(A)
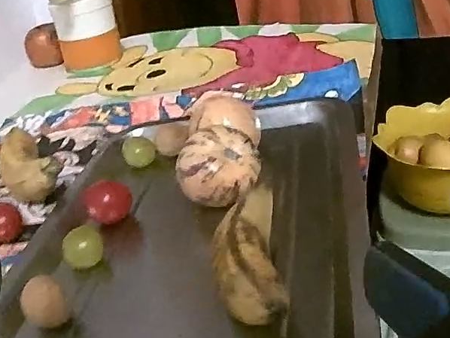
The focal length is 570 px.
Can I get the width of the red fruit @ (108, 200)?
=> 3.2 cm
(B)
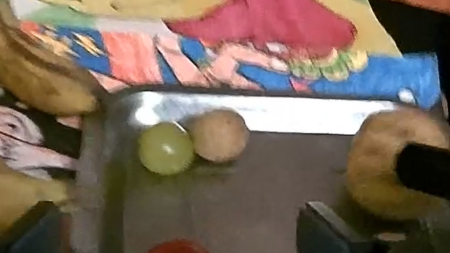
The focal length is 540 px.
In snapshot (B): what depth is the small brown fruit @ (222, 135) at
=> 25.4 cm
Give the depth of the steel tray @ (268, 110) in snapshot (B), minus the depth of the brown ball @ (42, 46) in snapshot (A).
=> -46.3 cm
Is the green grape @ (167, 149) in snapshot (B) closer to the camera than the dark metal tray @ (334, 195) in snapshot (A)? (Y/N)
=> Y
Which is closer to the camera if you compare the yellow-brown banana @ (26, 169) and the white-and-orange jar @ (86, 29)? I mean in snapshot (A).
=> The yellow-brown banana
